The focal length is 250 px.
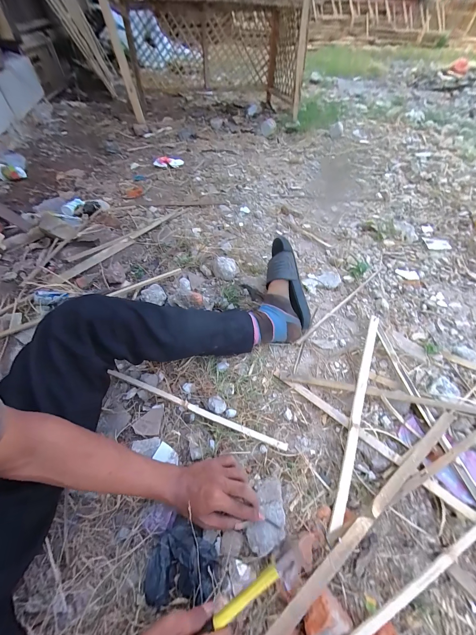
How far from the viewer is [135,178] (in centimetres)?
122.1

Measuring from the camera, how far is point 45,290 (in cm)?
64.7

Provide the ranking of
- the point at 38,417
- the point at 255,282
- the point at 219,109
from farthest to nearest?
the point at 219,109 → the point at 255,282 → the point at 38,417

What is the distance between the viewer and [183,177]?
1270 mm

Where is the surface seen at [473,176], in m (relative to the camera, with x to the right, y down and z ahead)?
(1.264, -0.757, 1.356)

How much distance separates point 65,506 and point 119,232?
0.80 meters

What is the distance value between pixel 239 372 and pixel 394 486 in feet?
1.15

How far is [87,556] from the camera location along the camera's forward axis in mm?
379

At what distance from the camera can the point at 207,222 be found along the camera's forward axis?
1.02 m

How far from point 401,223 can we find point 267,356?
0.91 metres

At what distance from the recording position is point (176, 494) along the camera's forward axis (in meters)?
0.39

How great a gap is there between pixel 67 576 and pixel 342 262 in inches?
38.23

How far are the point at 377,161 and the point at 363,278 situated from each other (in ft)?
3.64

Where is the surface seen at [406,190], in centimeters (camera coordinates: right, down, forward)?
(84.6, -63.6, 126.8)

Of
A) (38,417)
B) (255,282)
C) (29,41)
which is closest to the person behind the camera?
(38,417)

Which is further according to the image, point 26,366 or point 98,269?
point 98,269

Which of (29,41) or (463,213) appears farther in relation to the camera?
(29,41)

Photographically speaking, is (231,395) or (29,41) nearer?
(231,395)

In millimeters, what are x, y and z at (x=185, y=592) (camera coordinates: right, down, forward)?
(-72, 380, 348)

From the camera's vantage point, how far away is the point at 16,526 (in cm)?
33.2

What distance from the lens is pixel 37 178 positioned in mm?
1151

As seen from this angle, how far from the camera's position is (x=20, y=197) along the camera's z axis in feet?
3.42

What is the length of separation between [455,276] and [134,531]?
1098mm
